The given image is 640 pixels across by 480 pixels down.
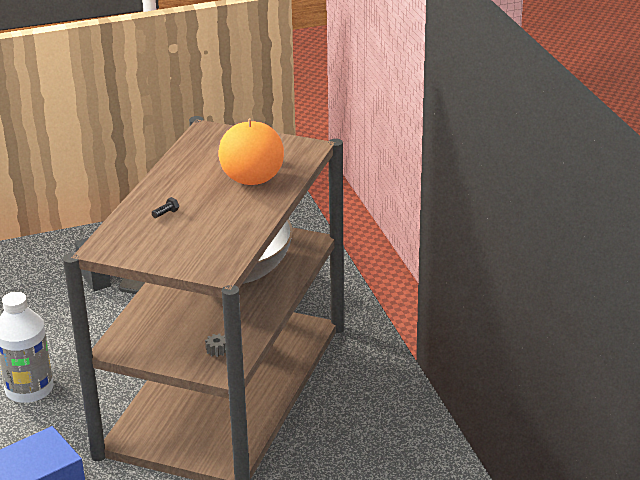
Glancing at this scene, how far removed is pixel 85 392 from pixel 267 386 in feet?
0.867

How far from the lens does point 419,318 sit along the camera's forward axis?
8.288 feet

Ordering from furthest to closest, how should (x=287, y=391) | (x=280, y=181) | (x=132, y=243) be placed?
(x=287, y=391) → (x=280, y=181) → (x=132, y=243)

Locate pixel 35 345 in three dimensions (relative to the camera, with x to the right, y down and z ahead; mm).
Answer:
(-366, 136, 1794)

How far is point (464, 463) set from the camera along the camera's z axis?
1.722 m

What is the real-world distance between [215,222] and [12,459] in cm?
38.0

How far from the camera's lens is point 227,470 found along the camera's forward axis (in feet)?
5.575

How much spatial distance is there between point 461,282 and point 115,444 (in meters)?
0.752

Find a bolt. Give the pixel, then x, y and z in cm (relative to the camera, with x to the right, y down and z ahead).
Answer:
(166, 207), at (-18.1, -3.8, 164.5)

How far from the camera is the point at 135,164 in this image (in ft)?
7.387

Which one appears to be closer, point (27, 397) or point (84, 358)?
point (84, 358)

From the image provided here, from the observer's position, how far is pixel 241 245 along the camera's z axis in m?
1.594

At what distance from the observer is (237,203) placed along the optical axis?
1670 millimetres

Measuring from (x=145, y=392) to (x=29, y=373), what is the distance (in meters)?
0.152

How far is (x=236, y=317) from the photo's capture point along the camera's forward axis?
1533mm

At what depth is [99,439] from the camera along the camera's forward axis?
171.9cm

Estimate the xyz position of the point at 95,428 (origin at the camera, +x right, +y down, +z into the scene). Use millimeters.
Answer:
(-275, 231, 1707)

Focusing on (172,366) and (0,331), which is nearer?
(172,366)
